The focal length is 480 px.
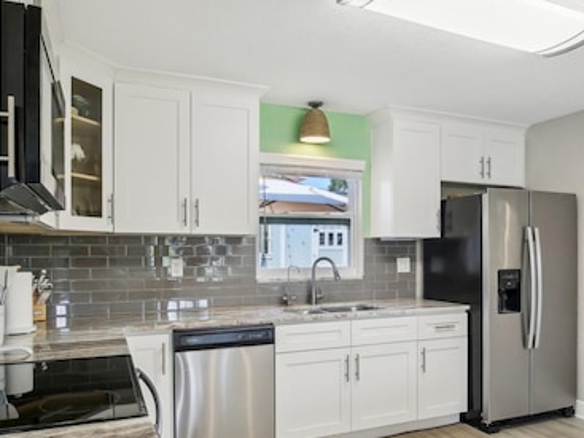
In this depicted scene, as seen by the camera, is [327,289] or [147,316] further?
[327,289]

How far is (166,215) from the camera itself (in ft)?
9.66

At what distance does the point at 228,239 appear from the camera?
341 cm

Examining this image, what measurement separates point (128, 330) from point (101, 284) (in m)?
0.59

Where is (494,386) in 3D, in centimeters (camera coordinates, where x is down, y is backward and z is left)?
(119, -330, -144)

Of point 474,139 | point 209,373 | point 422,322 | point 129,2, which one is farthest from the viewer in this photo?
point 474,139

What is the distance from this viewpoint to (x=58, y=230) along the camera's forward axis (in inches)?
95.4

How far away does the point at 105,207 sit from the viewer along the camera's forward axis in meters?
2.75

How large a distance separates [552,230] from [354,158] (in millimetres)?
1603

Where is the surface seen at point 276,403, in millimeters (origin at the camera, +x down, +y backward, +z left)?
(1134, -2887, 95)

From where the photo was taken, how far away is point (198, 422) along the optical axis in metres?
2.71

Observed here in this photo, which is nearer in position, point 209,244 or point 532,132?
point 209,244

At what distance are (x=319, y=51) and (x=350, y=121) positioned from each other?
129cm

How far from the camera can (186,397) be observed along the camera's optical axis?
2.69 meters

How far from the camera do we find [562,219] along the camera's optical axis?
11.8ft

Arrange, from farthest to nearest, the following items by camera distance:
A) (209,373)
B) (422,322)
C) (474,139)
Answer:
(474,139)
(422,322)
(209,373)

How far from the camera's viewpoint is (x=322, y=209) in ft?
12.3

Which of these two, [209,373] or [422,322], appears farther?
[422,322]

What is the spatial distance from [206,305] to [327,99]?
168 cm

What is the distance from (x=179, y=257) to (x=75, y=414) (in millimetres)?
2121

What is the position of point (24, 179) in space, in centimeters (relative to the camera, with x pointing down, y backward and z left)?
(-8, -99, 54)

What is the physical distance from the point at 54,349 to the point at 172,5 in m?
1.55

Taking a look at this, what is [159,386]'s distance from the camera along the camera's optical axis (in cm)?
263
